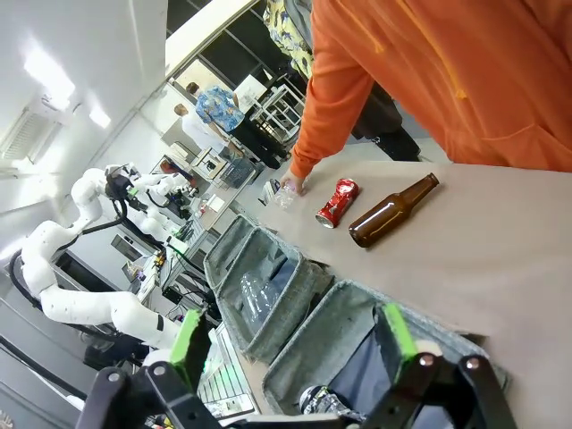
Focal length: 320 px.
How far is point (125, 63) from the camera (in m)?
3.347
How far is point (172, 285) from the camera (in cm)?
243.8
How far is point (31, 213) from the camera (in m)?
3.469
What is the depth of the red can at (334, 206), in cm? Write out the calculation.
Actual span ≈ 12.7 cm
Edge pixels: (323, 224), (352, 180)
Span in pixels = √((352 - 323)² + (224 - 180)²) = 53 px
Depth = focal length · actual span / span in pixels = 320 · 12.7 / 53 = 76.7 cm
